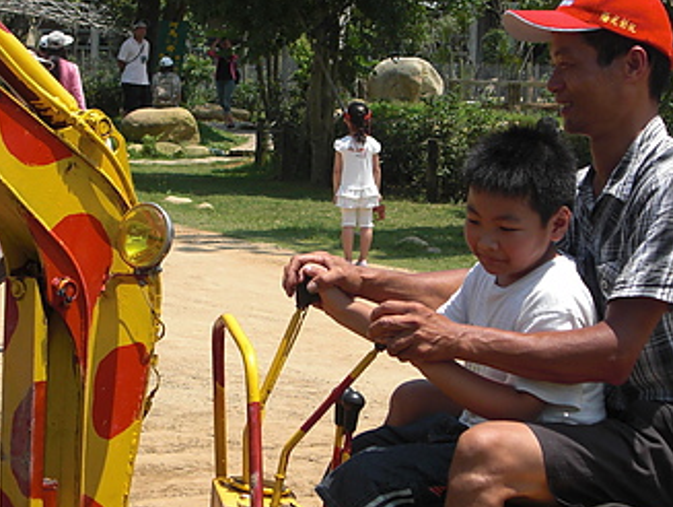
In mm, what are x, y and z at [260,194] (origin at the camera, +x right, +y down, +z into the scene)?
(-1067, -822, 19940)

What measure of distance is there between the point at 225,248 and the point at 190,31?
21558mm

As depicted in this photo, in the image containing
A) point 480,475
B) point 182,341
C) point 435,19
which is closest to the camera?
point 480,475

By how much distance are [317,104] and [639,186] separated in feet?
59.0

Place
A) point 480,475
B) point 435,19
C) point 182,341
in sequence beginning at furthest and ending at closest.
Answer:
point 435,19 → point 182,341 → point 480,475

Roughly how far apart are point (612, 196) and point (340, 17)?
17558mm

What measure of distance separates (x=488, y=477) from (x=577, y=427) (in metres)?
0.30

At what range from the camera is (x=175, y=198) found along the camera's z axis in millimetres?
18554

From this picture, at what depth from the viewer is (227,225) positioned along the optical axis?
1635 cm

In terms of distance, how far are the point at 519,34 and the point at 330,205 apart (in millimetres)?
15064

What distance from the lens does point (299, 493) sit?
236 inches

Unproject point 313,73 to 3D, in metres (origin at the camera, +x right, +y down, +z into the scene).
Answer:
(-0.34, -2.65, 21.09)

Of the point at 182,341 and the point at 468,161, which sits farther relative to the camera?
the point at 182,341

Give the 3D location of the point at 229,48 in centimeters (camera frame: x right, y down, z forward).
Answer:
(-188, -359, 2499)

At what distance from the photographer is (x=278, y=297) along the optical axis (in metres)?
11.6

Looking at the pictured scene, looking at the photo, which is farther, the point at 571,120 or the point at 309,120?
the point at 309,120

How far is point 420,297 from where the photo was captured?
4.04 meters

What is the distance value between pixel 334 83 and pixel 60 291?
17.8m

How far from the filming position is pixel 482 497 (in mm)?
3166

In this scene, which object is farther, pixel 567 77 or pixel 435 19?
pixel 435 19

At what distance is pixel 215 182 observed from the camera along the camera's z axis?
21.5 m

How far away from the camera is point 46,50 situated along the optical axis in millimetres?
10672

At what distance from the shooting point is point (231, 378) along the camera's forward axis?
27.2 ft
